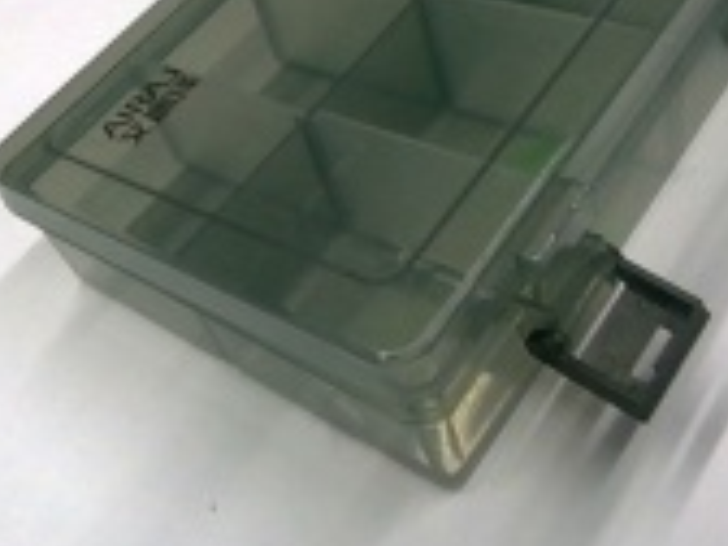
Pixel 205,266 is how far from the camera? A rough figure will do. Approx. 7 inches
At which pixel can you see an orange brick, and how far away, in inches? I can't find the orange brick in this picture.
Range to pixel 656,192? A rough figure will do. Approx. 9 inches
